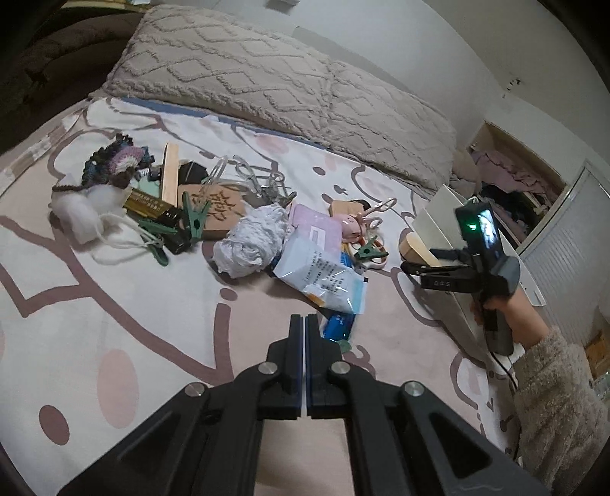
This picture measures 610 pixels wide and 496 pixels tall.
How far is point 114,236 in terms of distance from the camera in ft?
0.497

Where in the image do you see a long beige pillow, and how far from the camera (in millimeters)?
[286,84], 515 millimeters

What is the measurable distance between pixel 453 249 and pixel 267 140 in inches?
15.14

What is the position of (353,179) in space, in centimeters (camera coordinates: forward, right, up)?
(45.0, 10.4, 16.8)

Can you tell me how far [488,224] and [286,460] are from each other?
12.60 inches

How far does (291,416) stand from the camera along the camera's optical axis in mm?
66

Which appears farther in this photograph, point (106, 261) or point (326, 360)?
point (106, 261)

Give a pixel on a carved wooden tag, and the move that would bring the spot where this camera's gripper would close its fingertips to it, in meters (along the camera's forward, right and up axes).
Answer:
(217, 206), offset (0.100, -0.090, 0.093)

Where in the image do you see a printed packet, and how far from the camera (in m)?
(324, 272), 0.220 m

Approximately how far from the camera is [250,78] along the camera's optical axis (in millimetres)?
463

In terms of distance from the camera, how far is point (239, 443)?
4.4 centimetres

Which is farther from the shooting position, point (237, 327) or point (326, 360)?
point (237, 327)

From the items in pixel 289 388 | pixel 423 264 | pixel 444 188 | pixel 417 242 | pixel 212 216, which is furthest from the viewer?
pixel 444 188

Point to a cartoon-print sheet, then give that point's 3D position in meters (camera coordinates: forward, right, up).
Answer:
[114, 297], at (0.124, -0.132, -0.025)

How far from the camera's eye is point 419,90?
0.978 meters

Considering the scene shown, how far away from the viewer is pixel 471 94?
3.114 ft

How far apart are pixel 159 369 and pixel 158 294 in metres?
0.057

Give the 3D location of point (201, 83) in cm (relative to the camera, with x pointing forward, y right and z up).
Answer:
(41.1, -24.7, 43.7)

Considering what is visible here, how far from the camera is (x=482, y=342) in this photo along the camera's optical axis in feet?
0.847

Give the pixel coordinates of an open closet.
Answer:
(514, 179)

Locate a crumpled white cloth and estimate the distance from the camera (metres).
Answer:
(249, 240), 0.183 metres

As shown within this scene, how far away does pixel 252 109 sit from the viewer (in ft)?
1.636

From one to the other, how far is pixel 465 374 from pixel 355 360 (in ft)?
0.598
